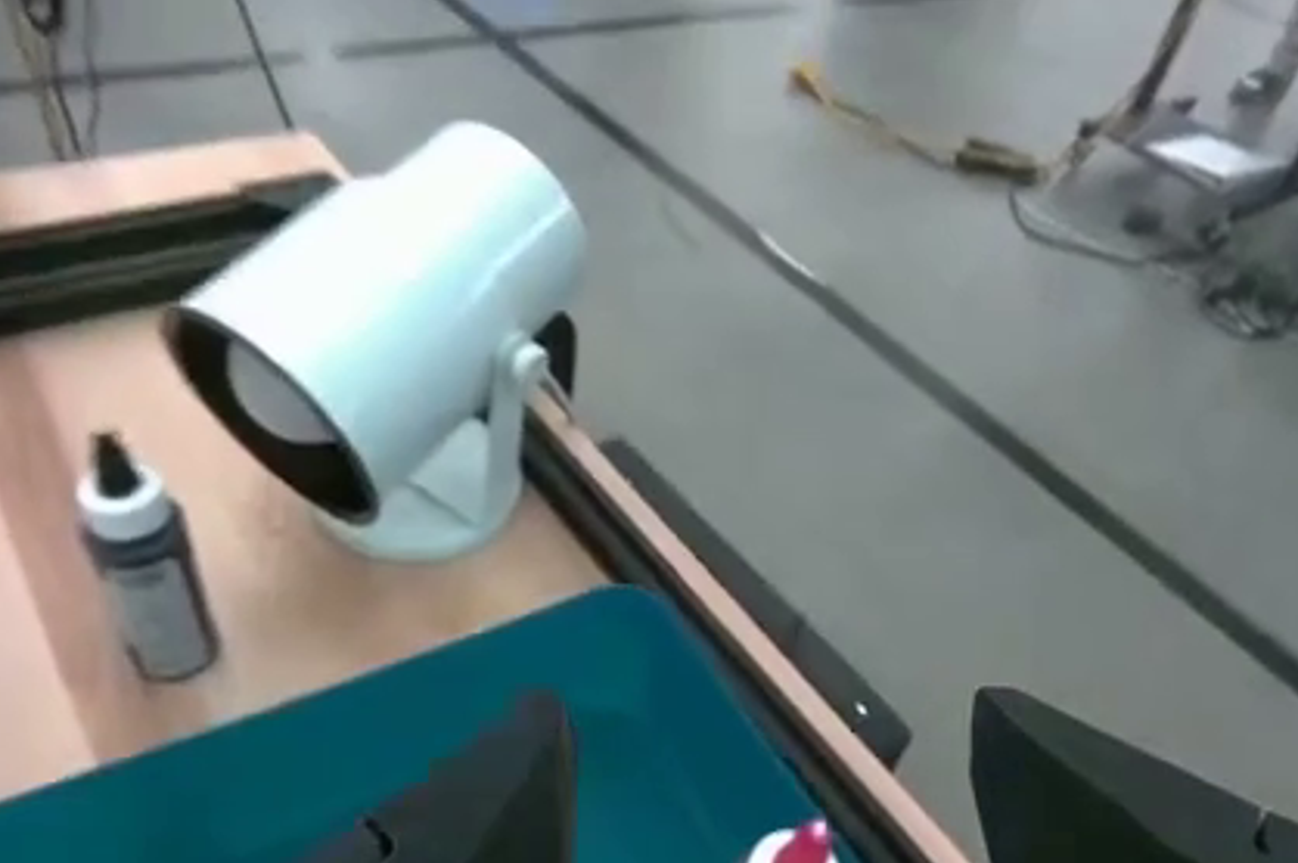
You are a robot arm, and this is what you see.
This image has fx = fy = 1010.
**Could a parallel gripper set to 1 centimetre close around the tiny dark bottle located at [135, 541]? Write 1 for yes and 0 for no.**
0

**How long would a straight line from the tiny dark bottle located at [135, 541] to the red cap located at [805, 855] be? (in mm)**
My estimate is 256 millimetres.

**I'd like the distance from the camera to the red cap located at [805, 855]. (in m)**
I'd estimate 0.282 metres.

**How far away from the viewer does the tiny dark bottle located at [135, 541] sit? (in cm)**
It's 35.6 centimetres away.

